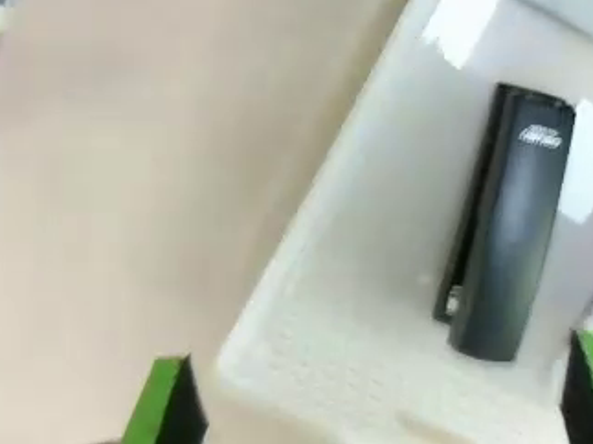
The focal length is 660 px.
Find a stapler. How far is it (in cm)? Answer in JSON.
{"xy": [509, 226], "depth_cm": 28.7}
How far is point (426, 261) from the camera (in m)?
0.319
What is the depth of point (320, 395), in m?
0.341
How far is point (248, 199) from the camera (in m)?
0.314
